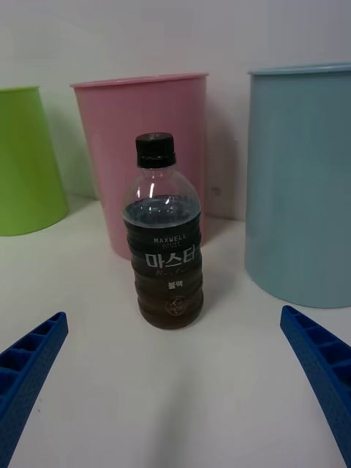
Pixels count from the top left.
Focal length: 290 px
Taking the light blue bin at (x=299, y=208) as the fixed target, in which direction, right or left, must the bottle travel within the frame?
right

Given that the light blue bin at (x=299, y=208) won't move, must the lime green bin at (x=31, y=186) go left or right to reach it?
right

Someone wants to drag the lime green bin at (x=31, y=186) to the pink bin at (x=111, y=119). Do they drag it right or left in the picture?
right

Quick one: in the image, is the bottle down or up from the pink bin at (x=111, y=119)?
down

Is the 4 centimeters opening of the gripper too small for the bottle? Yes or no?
yes

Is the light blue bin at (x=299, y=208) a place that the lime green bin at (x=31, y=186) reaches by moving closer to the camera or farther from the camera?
closer

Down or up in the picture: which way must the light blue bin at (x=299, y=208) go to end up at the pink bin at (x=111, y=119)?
up

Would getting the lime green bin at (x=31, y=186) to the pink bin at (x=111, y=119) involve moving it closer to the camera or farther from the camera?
closer

